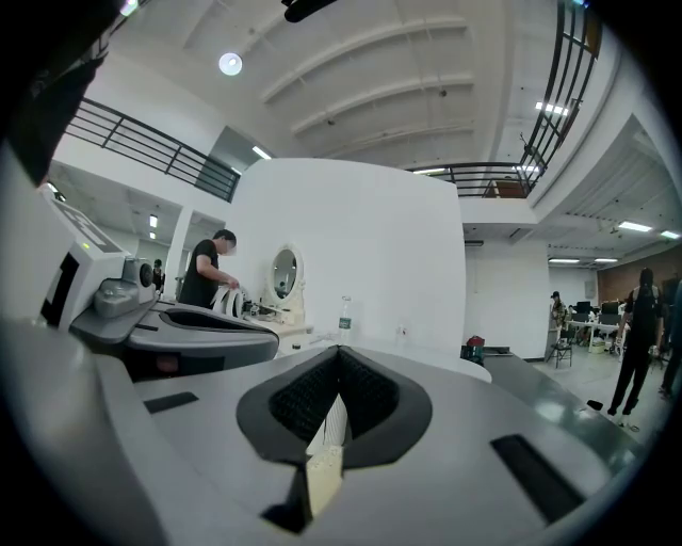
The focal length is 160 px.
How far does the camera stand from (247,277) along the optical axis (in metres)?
2.051

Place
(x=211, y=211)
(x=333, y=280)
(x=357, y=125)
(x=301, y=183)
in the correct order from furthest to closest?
(x=357, y=125), (x=211, y=211), (x=301, y=183), (x=333, y=280)

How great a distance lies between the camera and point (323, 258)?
4.798 ft

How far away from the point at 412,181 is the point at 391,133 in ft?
12.491

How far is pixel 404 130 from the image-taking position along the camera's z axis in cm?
329.7

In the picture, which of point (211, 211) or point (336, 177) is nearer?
point (336, 177)

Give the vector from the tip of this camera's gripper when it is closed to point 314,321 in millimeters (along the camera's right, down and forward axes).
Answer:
(-236, 400, 1307)

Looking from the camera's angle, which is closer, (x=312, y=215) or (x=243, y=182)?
(x=312, y=215)

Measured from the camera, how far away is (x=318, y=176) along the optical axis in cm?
167.2

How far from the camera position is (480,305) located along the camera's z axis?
2677 mm

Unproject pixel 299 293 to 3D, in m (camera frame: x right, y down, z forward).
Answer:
(-0.413, 0.220, 1.557)

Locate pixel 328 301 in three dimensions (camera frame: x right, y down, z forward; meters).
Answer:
(-0.112, 0.257, 1.374)

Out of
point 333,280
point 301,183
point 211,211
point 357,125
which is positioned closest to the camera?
point 333,280

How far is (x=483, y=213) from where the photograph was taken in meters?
2.061

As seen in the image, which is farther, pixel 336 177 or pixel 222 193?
pixel 222 193

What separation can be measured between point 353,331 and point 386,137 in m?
4.828

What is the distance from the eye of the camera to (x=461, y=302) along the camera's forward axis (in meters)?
0.897

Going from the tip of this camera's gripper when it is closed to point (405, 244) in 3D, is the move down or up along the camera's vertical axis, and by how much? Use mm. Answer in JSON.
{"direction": "up", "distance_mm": 250}

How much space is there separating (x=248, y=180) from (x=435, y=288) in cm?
346.7

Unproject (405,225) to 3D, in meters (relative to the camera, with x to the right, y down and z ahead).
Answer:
(0.480, -0.347, 1.144)

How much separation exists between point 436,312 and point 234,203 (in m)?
3.692

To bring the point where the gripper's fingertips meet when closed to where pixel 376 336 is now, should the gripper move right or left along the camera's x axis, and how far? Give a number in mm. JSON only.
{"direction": "right", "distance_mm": 265}

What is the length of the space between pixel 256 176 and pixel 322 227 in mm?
2120

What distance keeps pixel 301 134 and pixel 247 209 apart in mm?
3258

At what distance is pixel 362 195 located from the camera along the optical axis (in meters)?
1.358

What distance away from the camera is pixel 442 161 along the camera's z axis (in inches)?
150.19

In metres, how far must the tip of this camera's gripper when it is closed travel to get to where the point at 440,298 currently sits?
1.090
